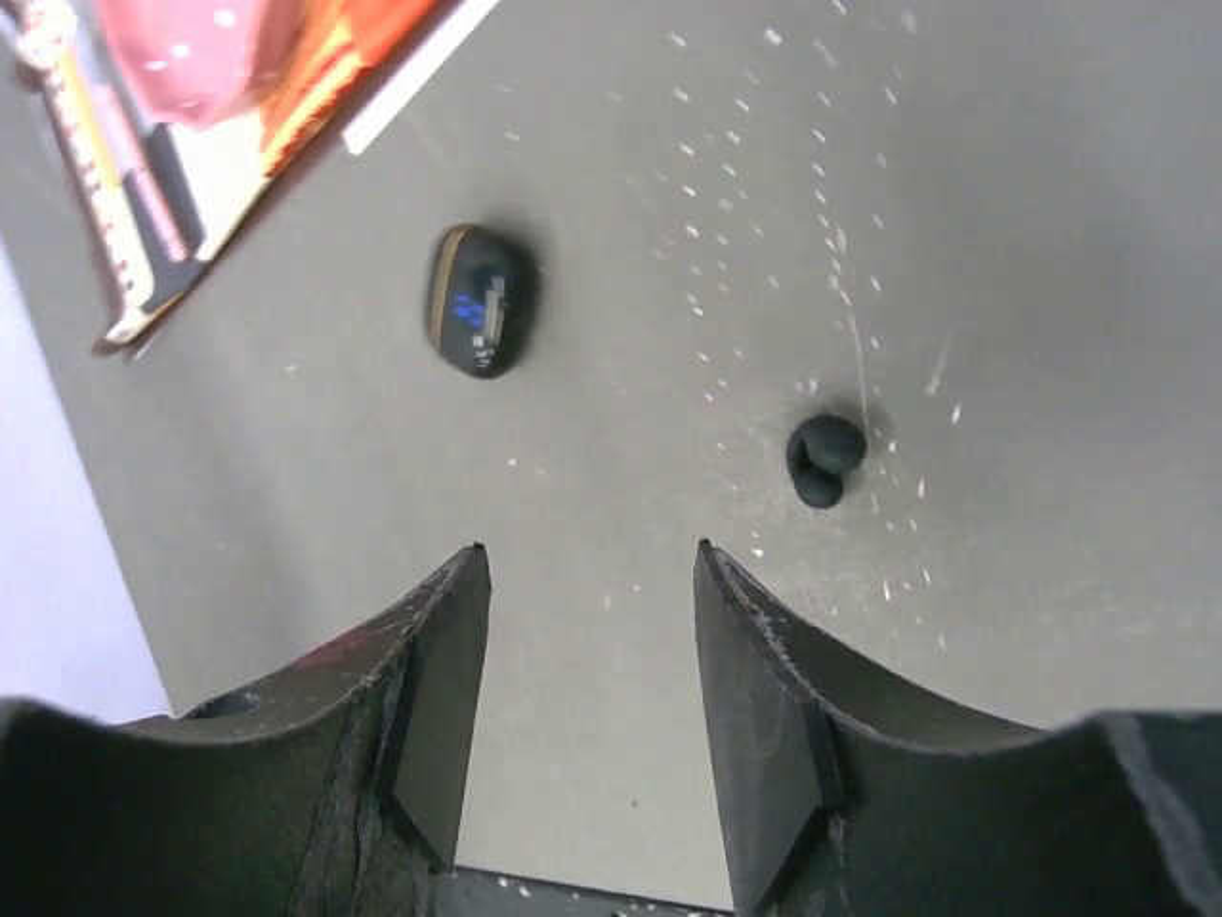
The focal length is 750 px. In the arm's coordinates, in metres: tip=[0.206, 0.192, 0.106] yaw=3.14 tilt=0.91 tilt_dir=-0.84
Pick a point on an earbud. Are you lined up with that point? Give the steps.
Earbud: pixel (825, 449)
Spot straight below the gripper: (797, 478)
Offset right in the image ≈ 0.009 m
Offset up in the image ≈ 0.011 m
Image right, in the arm's axes = (cos(yaw), sin(yaw)) = (cos(3.14), sin(3.14)) = (-1.000, 0.002)
Image up, in the arm's axes = (-sin(yaw), cos(yaw)) = (-0.002, -1.000)
Move = offset right × image right + offset up × image up = 0.009 × (-1.000, 0.002) + 0.011 × (-0.002, -1.000) = (-0.009, -0.011) m
New position = tip + move = (0.206, 0.192) + (-0.009, -0.011) = (0.197, 0.181) m
Distance to move = √((-0.009)² + (-0.011)²) = 0.014 m
Lined up (within 0.02 m)? 0.014 < 0.02, so yes
